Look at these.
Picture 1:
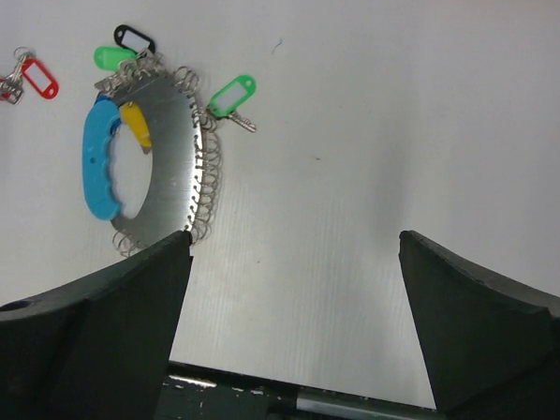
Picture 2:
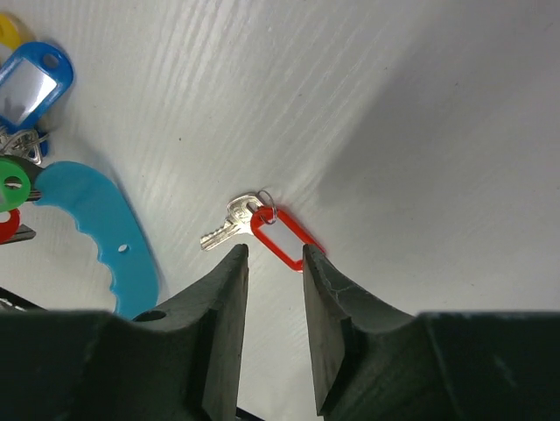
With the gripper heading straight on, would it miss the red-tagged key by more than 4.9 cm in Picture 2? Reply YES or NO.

NO.

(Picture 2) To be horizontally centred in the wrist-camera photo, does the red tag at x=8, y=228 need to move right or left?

Right.

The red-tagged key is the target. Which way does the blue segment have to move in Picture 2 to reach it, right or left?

Right.

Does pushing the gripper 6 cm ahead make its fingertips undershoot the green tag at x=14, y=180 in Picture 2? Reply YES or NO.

NO.

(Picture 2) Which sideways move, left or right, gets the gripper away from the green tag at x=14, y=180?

Right.

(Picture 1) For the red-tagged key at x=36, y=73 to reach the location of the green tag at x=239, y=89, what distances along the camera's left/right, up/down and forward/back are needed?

21.5 cm right; 2.7 cm down; 3.1 cm back.

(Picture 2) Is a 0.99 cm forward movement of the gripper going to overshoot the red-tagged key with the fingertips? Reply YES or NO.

NO.

